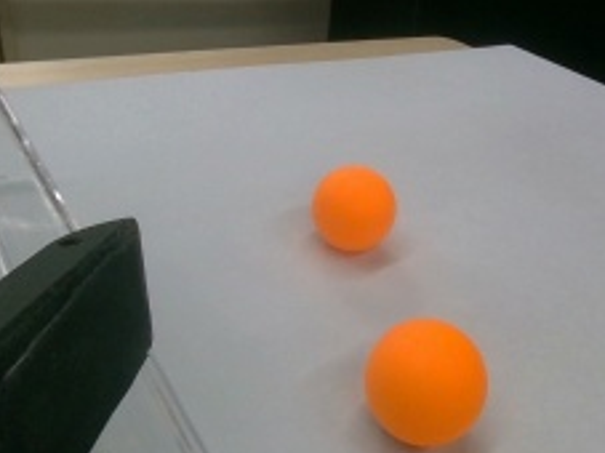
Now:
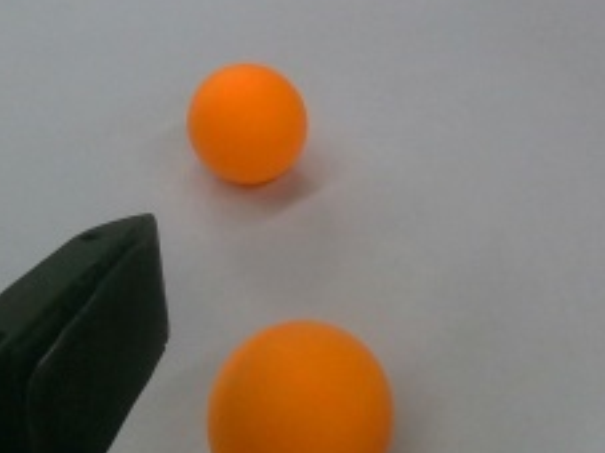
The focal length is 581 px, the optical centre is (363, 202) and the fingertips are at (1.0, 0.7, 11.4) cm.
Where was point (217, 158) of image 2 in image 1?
[333, 230]
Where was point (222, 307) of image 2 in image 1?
[340, 332]
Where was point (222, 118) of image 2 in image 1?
[341, 201]
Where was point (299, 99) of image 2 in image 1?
[392, 193]
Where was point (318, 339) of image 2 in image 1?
[440, 329]
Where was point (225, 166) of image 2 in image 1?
[338, 237]
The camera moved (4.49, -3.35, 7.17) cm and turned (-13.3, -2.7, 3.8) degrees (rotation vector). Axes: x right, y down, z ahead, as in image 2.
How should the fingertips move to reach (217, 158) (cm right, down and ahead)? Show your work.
Match in image 1: (333, 230)
Lens distortion: small
With the camera's turn undone = (333, 230) rotated by (13.3, 2.7, -3.8) degrees = (358, 95)
Disparity in x = 358 - 217 = 141 px
Pixels from centre = 358 - 363 = -5 px
Depth = (focal length × move right - pixels from centre × move ahead) / disparity = (581 × 4.49 - (-5) × 7.17) / 141 = (2608.69 - (-35.85)) / 141 = 2644.54 / 141 = 18.8 cm
Right of the camera = (x - centre x) × depth / focal length = (217 - 363) × 18.8 / 581 = -4.7 cm
Down from the camera = (y - centre y) × depth / focal length = (158 - 202) × 18.8 / 581 = -1.4 cm
Offset = (right, down, depth) - fingertips = (-4.7, -1.4, 18.8) - (1.0, 0.7, 11.4) = (-5.7, -2.1, 7.4) cm
Between the fingers? no
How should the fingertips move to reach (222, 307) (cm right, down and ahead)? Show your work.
Match in image 1: (340, 332)
Lens distortion: small
With the camera's turn undone = (340, 332) rotated by (13.3, 2.7, -3.8) degrees = (372, 195)
Disparity in x = 372 - 222 = 150 px
Pixels from centre = 372 - 363 = 9 px
Depth = (focal length × move right - pixels from centre × move ahead) / disparity = (581 × 4.49 - 9 × 7.17) / 150 = (2608.69 - 64.53) / 150 = 2544.16 / 150 = 17.0 cm
Right of the camera = (x - centre x) × depth / focal length = (222 - 363) × 17.0 / 581 = -4.1 cm
Down from the camera = (y - centre y) × depth / focal length = (307 - 202) × 17.0 / 581 = 3.1 cm
Offset = (right, down, depth) - fingertips = (-4.1, 3.1, 17.0) - (1.0, 0.7, 11.4) = (-5.1, 2.4, 5.6) cm
Between the fingers? no
